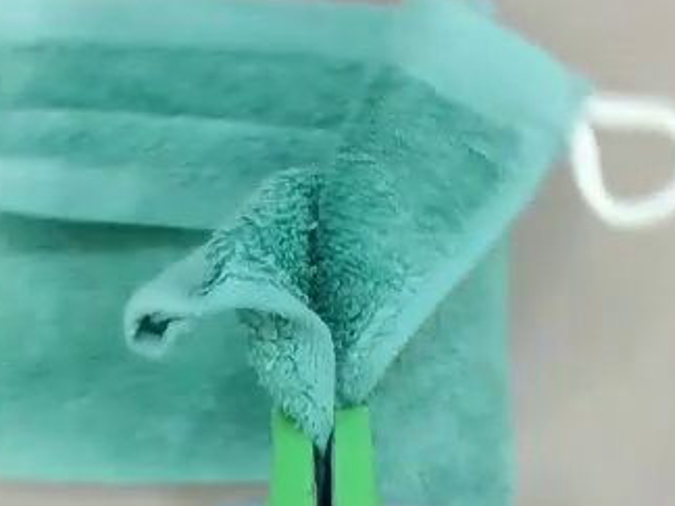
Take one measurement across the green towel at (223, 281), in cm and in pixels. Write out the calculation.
Physical size ≈ 16.9 cm
Opposite edges: (190, 479), (272, 1)
Apparent size = √((272 - 190)² + (479 - 1)²) = 485 px
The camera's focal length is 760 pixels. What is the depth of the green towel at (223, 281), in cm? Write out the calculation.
Distance = focal length × physical size / apparent size = 760 × 16.9 / 485 = 26.5 cm
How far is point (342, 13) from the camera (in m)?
0.259
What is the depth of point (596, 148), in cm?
29.0
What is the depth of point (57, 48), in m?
0.240
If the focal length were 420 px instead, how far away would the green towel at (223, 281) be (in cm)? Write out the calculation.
Distance = focal length × physical size / apparent size = 420 × 16.9 / 485 = 14.6 cm
